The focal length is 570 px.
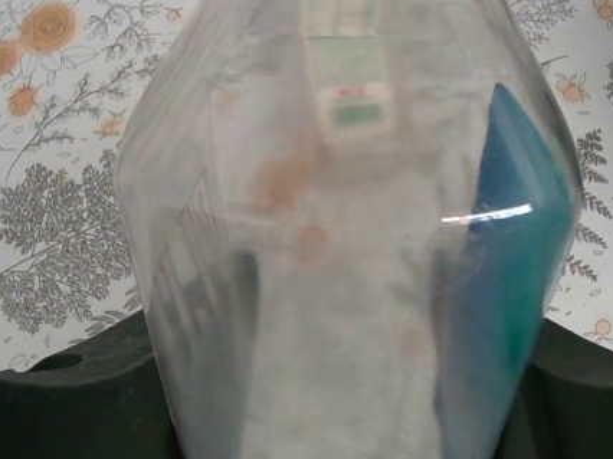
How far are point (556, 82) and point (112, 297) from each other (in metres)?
0.304

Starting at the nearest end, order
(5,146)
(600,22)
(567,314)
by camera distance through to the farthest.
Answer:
(567,314) → (600,22) → (5,146)

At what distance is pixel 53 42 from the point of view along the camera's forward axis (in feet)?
1.284

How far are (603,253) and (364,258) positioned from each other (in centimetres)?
30.9

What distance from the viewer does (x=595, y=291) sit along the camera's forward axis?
12.41 inches

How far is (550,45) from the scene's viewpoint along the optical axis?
1.118 ft

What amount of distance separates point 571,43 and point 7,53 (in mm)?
381

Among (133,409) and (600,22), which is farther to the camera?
(600,22)

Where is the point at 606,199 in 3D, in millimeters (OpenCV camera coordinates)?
(177, -18, 321)

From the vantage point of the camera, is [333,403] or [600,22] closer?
[333,403]

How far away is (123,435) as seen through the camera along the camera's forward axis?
6.7 cm

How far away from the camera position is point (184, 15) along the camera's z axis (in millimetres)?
381

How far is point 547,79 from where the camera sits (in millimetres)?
337

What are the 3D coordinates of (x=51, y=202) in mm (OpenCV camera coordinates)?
(-164, -18, 371)

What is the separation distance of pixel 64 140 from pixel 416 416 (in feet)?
1.215

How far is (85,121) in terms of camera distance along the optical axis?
1.239ft

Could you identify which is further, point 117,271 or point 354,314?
point 117,271

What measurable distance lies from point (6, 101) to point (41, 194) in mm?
74

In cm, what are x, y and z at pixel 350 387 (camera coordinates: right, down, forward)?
(0.4, 1.6, 5.8)

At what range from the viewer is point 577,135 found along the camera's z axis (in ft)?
1.081

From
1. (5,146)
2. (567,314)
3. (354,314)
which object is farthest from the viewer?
(5,146)

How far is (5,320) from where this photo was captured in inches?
14.28

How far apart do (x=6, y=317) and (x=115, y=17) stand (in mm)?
209
